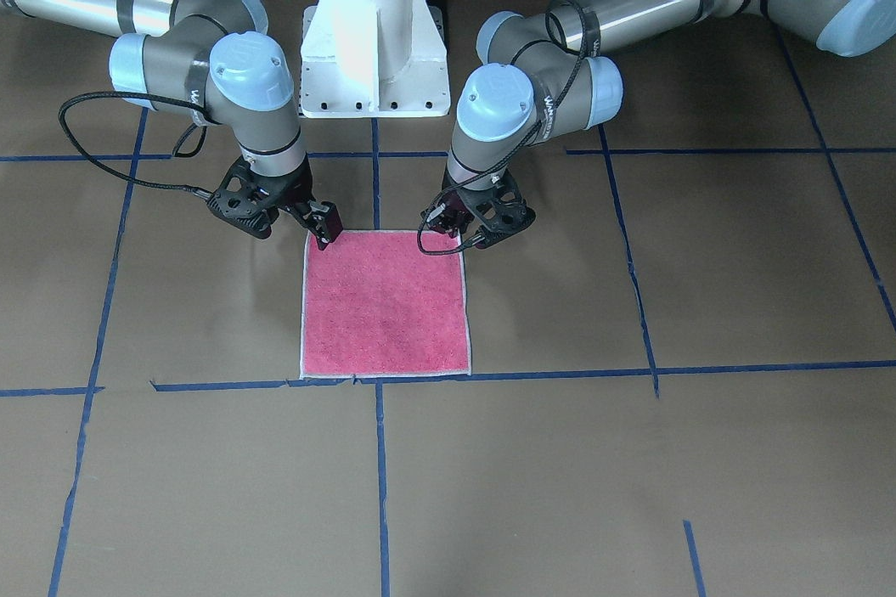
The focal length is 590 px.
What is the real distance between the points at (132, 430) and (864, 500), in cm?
98.6
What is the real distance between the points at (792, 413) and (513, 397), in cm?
40.3
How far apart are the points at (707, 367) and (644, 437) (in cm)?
15.2
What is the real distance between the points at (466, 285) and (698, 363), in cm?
35.9
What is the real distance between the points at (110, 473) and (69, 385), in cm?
14.5
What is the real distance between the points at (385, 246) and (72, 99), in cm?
59.4
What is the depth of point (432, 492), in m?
0.775
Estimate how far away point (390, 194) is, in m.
0.963
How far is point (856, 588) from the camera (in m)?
0.751
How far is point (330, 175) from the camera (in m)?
0.974
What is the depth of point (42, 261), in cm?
88.5
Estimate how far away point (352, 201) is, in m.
0.959
